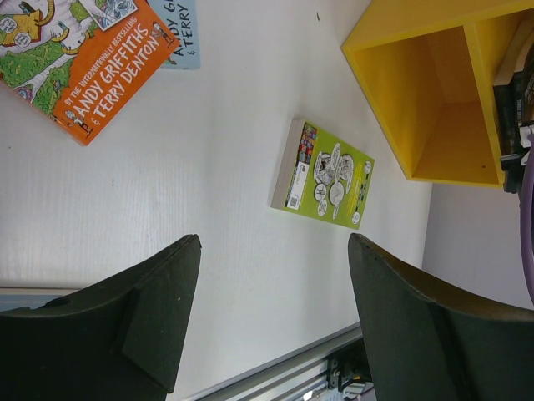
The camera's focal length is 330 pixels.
Compared with the right side of the image, does the left side show more or less of the blue book at (177, 12)?
more

If x-coordinates increased from the right edge toward the left edge, would the blue book at (177, 12) have a lower x-coordinate than the green book at (323, 181)?
no

To make 'the green book at (323, 181) is ___ the camera than the blue book at (177, 12)' false, which would you put in the blank, farther from or closer to?
closer to

Suppose the image is mirrored top-to-bottom; is the green book at (323, 181) then positioned lower in it than the orange book at (77, 58)?
no

To reach the orange book at (77, 58) from the image centre, should the gripper move away from or towards the image's left edge?
towards

Does the left half of the photo contain less or more of the orange book at (77, 58) than the right half?
more

